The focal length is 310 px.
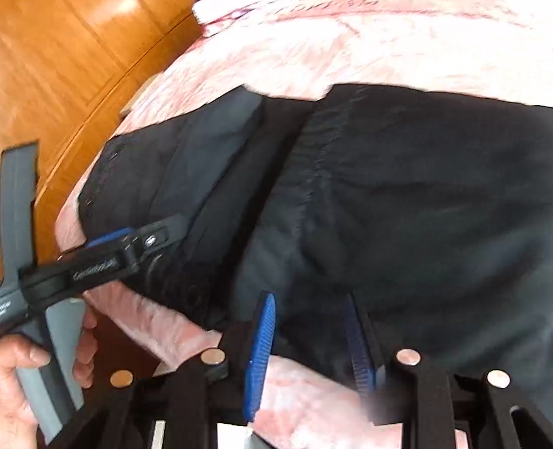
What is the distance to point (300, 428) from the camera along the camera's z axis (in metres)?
0.164

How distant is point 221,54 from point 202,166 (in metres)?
0.399

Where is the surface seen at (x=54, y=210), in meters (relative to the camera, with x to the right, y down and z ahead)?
(-1.201, -0.075, 1.305)

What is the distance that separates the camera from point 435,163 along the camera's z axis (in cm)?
15.4

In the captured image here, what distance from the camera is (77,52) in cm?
119.3

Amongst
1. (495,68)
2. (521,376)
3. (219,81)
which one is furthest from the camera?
(219,81)

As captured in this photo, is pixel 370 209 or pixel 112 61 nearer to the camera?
pixel 370 209

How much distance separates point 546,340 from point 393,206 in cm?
11.4

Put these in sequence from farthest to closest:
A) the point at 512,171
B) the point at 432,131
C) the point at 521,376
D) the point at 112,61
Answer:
the point at 112,61
the point at 432,131
the point at 512,171
the point at 521,376

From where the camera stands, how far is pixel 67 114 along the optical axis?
1.260 m

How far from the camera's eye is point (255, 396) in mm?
72

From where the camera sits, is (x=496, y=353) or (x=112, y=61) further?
(x=112, y=61)

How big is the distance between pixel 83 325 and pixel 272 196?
0.551 ft

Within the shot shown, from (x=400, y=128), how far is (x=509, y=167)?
7.3 centimetres

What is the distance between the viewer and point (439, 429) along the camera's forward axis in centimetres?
4.6

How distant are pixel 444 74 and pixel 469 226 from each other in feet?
0.710

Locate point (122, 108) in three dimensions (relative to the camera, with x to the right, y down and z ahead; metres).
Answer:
(-0.897, -0.659, 1.493)

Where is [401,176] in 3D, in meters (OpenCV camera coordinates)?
(0.071, -0.028, 0.162)

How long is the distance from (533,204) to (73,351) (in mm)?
295

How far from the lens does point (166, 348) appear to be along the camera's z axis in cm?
25.0

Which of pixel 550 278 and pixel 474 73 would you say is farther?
pixel 474 73

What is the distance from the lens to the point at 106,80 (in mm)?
1392

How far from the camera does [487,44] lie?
0.248 metres
